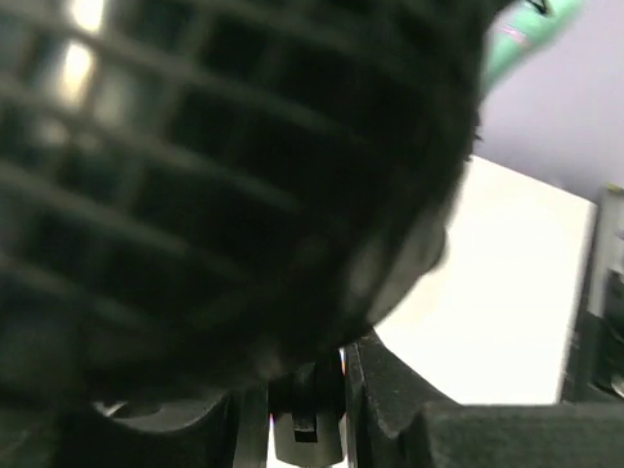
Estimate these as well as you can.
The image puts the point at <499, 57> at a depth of 47 centimeters.
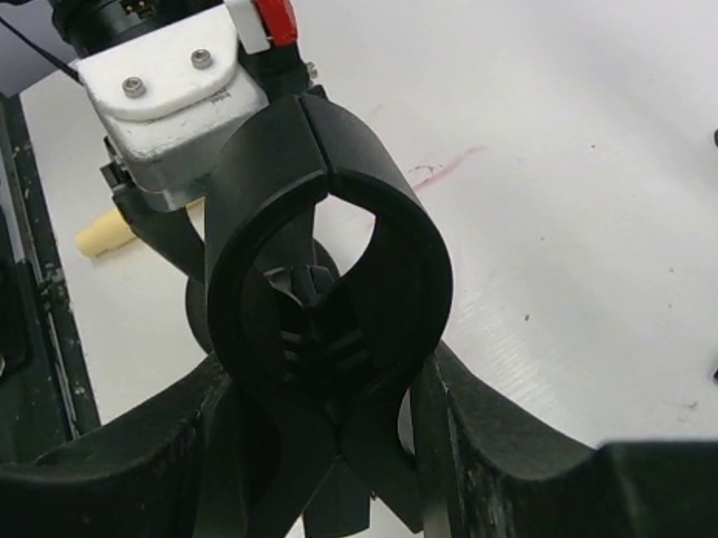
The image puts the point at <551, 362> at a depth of 39 centimeters.
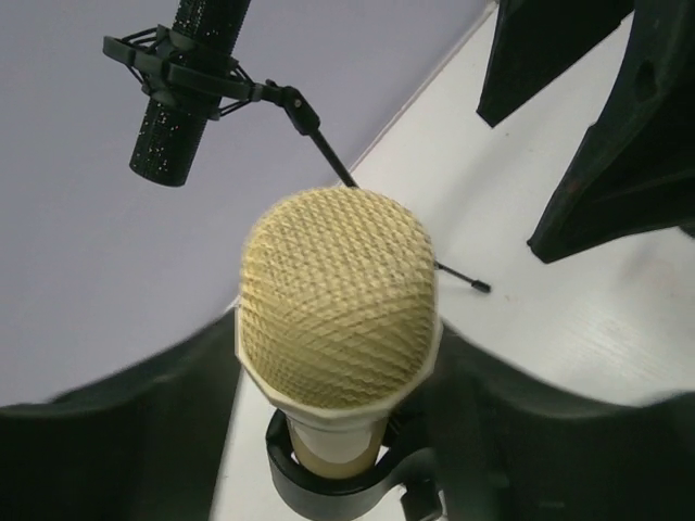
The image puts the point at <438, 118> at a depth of 69 centimeters.
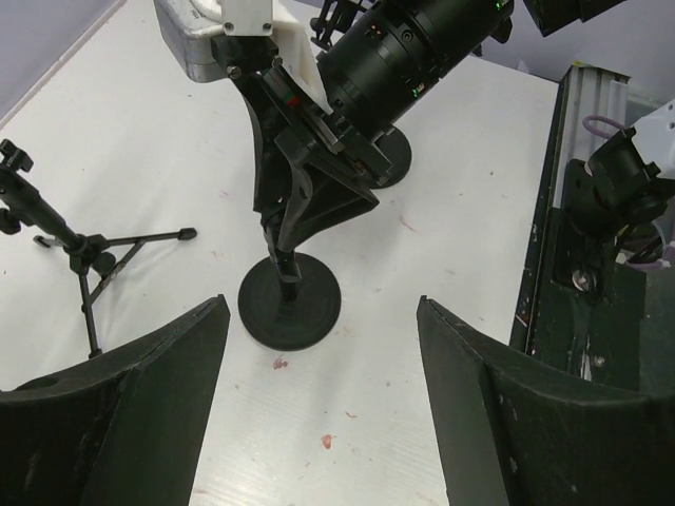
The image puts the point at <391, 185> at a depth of 55 centimeters.
